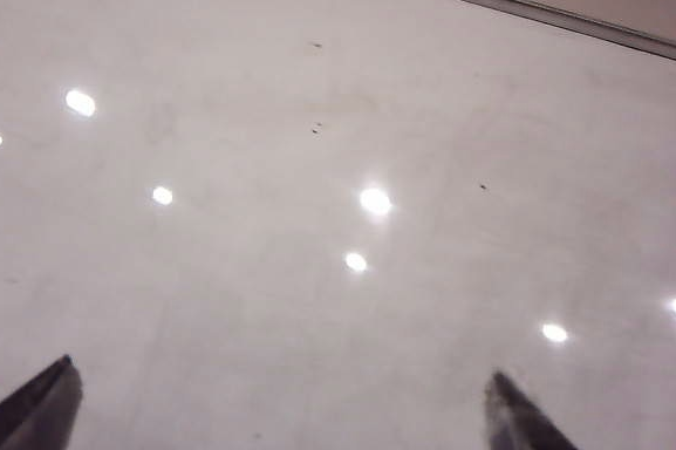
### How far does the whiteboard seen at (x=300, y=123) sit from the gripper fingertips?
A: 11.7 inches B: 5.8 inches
A: 11.7 inches

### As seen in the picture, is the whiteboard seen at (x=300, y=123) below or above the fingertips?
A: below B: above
B: above

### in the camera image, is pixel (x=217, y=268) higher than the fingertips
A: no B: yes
B: yes

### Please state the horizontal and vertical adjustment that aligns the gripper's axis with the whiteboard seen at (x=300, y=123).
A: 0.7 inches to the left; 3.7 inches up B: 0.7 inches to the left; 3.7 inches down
B: 0.7 inches to the left; 3.7 inches down

